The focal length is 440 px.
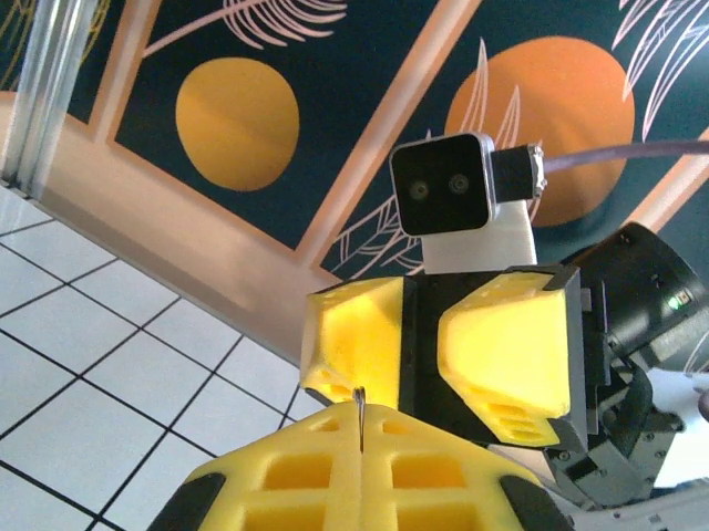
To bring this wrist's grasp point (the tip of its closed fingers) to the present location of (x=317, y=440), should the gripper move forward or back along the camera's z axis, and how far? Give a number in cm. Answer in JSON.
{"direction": "back", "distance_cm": 1.9}

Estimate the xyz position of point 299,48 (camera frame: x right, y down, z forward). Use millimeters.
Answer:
(-67, -280, 553)

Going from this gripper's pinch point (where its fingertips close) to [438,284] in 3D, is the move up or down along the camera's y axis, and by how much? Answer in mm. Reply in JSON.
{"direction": "up", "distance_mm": 27}

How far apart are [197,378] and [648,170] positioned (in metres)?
0.603

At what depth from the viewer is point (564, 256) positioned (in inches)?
23.36

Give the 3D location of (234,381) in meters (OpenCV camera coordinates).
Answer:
(-0.142, 0.136, 0.525)

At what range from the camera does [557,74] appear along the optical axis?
1.706 feet

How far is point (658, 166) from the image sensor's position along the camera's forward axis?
54.0 cm

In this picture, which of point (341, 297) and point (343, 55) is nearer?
point (341, 297)

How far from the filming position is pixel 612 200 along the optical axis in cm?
56.2

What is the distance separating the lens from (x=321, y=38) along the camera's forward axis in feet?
1.789

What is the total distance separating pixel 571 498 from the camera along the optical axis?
0.263 meters

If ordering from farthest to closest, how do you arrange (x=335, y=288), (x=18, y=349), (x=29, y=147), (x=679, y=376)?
1. (x=29, y=147)
2. (x=18, y=349)
3. (x=679, y=376)
4. (x=335, y=288)

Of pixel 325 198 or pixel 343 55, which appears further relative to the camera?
pixel 325 198

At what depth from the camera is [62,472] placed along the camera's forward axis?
345 millimetres

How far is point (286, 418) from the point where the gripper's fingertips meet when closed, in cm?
45.8

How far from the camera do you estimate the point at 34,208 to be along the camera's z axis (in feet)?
1.923

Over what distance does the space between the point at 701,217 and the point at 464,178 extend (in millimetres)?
541

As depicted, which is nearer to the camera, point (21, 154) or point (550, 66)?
point (550, 66)

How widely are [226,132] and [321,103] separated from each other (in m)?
0.141

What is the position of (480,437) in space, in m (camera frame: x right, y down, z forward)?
(0.049, 0.066, 0.168)

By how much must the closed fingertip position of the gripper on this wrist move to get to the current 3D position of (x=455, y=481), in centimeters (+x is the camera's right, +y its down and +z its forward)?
(1.5, -0.1, -2.6)

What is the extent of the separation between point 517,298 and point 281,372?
50.8 cm

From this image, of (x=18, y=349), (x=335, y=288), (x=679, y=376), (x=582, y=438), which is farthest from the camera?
(x=18, y=349)

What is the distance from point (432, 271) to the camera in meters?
0.207

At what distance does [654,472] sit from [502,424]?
195 mm

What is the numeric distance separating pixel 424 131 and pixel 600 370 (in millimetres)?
460
